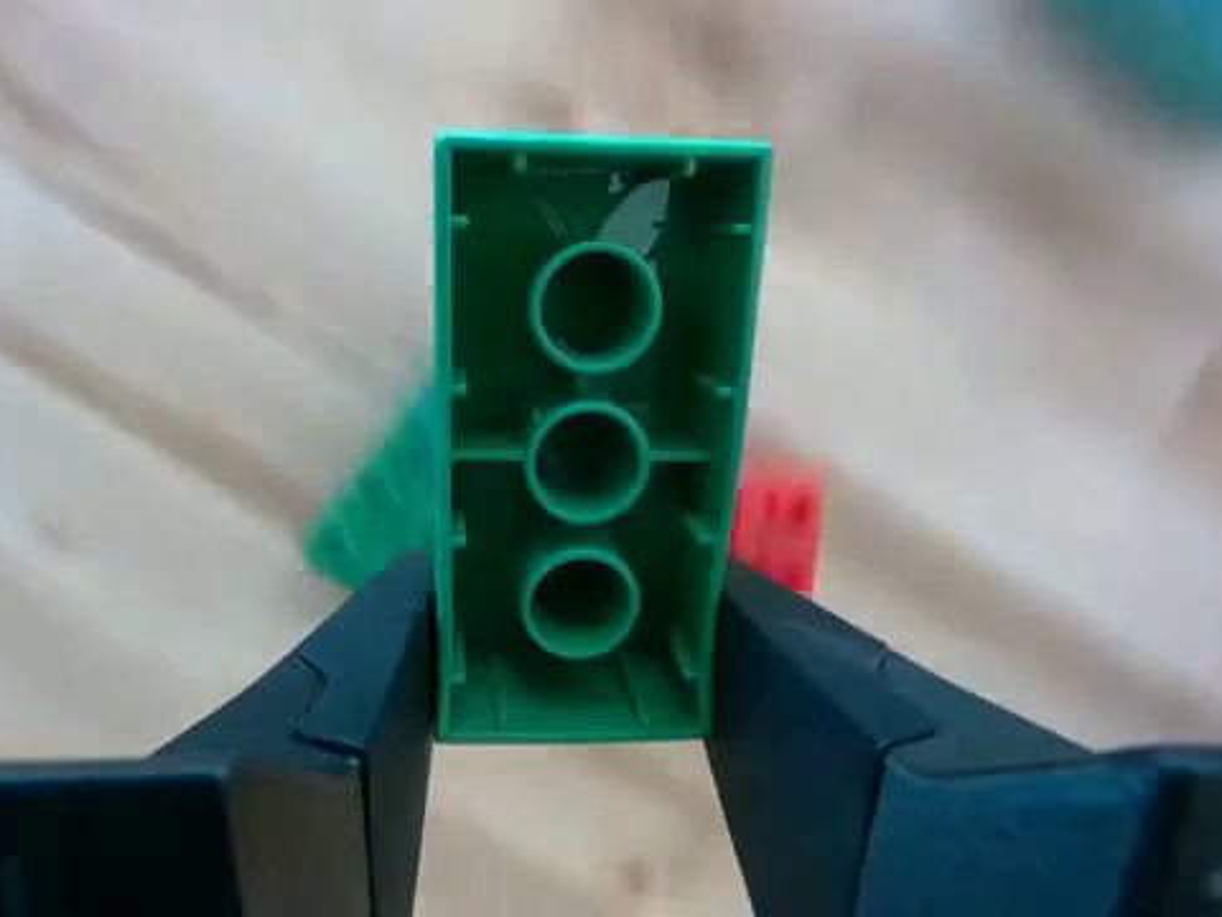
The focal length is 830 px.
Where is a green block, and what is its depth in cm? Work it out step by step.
Position in the image: (599, 230)
Endpoints: (603, 138), (603, 739)
Apparent span = 739 - 138 = 601 px
Real span ≈ 6.1 cm
Depth = focal length * real span / apparent span = 830 * 6.1 / 601 = 8.4 cm
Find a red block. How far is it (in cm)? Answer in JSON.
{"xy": [780, 487], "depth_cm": 19.9}
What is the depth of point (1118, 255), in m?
0.21
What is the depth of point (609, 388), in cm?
9.1
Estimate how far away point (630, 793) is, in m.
0.22
